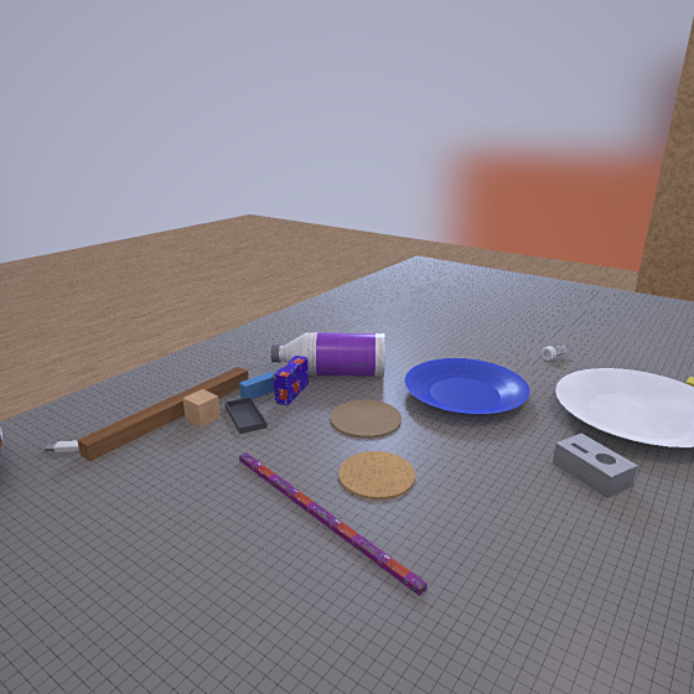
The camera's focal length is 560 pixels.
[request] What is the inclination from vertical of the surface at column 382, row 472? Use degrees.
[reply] 90
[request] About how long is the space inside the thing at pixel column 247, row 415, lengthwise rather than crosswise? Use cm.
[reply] 7.7
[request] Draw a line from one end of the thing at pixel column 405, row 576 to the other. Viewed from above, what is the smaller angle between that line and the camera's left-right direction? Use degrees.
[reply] 46
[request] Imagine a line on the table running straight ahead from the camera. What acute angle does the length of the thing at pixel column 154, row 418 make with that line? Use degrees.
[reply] 37
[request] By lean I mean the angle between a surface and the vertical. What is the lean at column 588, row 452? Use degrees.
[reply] 86
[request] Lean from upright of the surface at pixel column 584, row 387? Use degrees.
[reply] 66
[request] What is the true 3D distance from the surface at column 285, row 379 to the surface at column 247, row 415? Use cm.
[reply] 7.5
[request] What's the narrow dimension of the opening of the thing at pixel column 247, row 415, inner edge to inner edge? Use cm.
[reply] 3.5
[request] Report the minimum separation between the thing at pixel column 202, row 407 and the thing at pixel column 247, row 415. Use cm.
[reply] 1.3
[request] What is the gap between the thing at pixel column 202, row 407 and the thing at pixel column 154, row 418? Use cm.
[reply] 1.0
